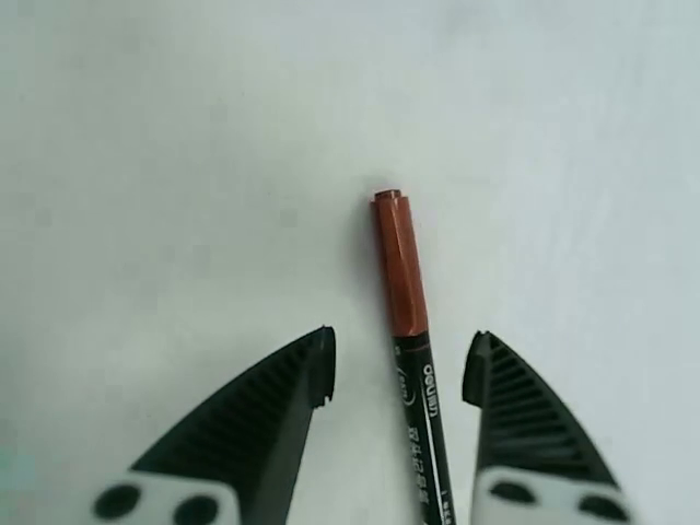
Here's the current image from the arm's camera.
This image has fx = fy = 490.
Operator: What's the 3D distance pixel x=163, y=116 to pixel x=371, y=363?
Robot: around 11.9 cm
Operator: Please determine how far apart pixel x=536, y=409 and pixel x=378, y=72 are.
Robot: around 13.3 cm
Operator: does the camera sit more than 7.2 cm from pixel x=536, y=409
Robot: yes
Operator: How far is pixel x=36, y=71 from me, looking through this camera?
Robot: around 17.1 cm
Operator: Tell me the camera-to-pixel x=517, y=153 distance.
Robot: around 19.2 cm
